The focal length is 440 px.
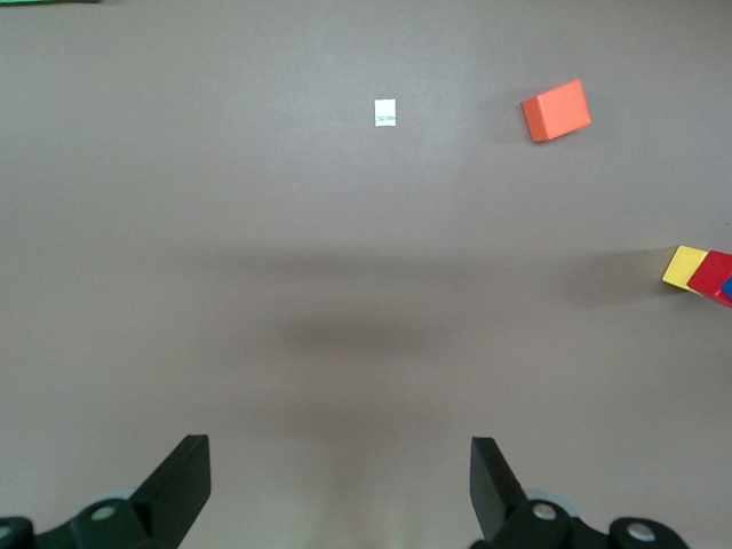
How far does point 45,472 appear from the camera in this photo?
635 millimetres

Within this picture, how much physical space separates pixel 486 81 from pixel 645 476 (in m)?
0.600

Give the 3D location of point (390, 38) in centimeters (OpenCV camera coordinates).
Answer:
(2.4, -27.3, 49.9)

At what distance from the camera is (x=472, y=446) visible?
145 millimetres

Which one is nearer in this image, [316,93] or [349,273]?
[316,93]

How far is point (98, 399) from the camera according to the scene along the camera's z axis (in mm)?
607

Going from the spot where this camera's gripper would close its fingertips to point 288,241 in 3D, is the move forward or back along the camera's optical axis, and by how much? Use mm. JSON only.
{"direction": "forward", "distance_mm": 391}

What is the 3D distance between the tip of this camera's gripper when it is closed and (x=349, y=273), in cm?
40.8

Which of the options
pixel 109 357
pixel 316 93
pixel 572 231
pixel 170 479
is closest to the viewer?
pixel 170 479

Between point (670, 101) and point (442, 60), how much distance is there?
0.276 meters

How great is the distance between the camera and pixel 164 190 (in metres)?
0.538

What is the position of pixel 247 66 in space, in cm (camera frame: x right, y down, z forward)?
(-14.0, -24.4, 50.5)

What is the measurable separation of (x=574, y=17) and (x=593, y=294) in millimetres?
331

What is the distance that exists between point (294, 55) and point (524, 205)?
325mm

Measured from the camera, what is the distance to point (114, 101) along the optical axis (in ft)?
1.679

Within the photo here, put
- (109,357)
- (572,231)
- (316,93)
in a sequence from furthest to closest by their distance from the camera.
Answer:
(109,357) → (572,231) → (316,93)

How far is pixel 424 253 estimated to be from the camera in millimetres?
561

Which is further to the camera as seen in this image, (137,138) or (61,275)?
(61,275)

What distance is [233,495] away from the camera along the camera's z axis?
64.9 cm

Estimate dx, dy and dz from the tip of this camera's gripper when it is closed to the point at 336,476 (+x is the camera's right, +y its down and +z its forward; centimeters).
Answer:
(-3.7, 22.4, 47.8)

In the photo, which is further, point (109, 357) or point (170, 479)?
point (109, 357)

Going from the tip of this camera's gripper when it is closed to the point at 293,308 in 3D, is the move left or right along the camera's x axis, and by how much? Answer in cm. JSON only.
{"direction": "left", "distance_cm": 8.9}

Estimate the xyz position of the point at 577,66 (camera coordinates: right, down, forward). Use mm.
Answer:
(240, -246, 508)

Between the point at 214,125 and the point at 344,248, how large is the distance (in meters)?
0.212

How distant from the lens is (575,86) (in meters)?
0.471

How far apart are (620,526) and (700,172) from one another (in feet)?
1.946

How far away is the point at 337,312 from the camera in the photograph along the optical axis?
58.0 cm
